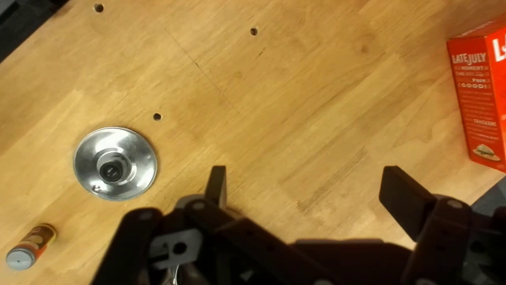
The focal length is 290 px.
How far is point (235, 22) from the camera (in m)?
0.349
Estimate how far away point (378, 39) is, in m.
0.387
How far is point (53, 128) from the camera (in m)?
0.340
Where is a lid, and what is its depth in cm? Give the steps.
Location: (136, 158)
Opposite edges: (115, 127), (115, 200)
Size in pixels = 200 - 127 = 73 px
Real size: about 9.4 cm
Distance = focal length * real size / size in pixels = 290 * 9.4 / 73 = 37.3 cm
